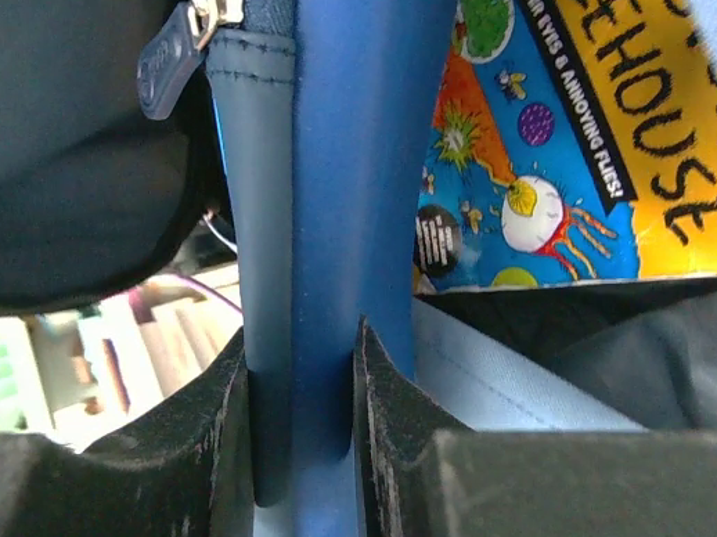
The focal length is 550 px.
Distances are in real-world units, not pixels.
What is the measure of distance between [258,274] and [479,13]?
0.14 m

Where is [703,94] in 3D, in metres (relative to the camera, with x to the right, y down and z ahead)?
(0.089, -0.045, 0.142)

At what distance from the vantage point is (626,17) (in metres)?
0.15

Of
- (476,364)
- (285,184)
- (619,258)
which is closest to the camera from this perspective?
(285,184)

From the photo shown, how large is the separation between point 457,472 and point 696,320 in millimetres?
163

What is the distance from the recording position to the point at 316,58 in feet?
0.32

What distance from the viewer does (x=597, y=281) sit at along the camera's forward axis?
17.8 cm

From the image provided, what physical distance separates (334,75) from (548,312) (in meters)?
0.14

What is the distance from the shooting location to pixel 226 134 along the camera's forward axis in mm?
102

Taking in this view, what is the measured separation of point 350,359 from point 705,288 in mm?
108

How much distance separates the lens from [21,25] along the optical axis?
0.15m

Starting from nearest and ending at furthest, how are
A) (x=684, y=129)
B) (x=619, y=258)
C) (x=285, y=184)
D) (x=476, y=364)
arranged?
(x=285, y=184), (x=684, y=129), (x=619, y=258), (x=476, y=364)

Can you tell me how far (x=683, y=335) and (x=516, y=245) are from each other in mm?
59

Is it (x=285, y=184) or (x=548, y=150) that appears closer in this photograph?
(x=285, y=184)

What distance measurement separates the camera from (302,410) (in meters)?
0.12

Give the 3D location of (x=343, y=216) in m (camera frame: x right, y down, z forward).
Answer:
(-0.003, -0.011, 0.112)

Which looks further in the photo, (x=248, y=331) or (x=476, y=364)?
(x=476, y=364)

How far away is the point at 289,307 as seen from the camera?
0.364 feet

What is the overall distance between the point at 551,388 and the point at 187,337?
0.51 meters

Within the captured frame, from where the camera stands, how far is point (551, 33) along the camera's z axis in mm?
172

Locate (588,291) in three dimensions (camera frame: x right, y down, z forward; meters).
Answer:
(0.078, 0.008, 0.187)

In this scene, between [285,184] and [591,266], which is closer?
[285,184]

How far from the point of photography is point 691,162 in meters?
0.15
